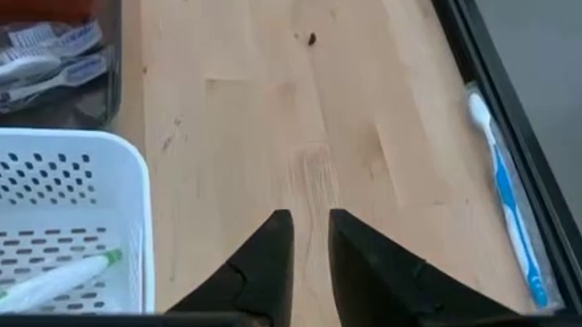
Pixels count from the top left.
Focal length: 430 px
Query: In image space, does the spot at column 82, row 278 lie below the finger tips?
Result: Yes.
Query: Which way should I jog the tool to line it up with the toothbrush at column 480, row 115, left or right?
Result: Right.
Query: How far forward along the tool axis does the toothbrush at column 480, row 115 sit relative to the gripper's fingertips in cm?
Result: Approximately 26.7 cm.
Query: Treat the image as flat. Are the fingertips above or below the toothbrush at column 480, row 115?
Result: Below.
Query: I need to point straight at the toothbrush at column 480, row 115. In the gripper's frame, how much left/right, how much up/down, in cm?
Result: 17.7 cm right and 4.6 cm down.
